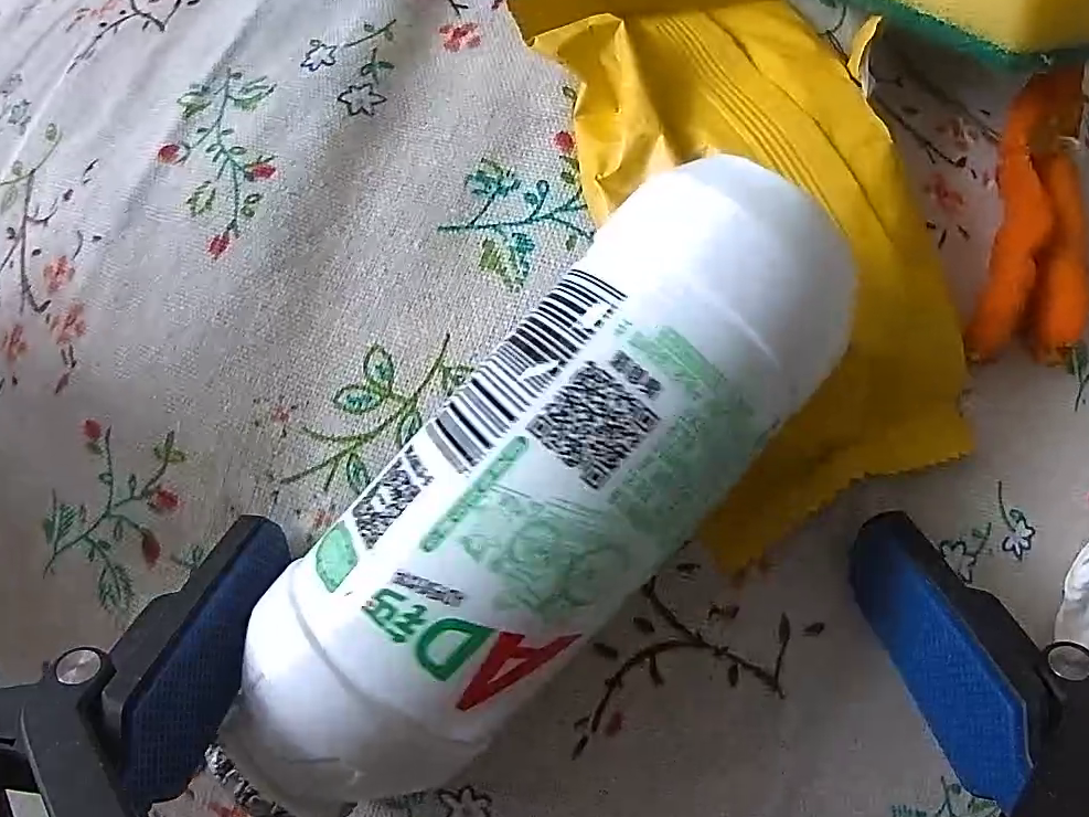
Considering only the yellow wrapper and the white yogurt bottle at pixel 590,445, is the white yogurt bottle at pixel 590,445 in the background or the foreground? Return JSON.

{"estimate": "the foreground"}

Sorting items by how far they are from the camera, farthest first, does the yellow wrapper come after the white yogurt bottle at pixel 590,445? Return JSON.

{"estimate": "no"}

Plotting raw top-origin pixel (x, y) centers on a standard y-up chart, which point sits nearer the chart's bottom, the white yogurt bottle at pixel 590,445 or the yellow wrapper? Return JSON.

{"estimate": "the yellow wrapper"}

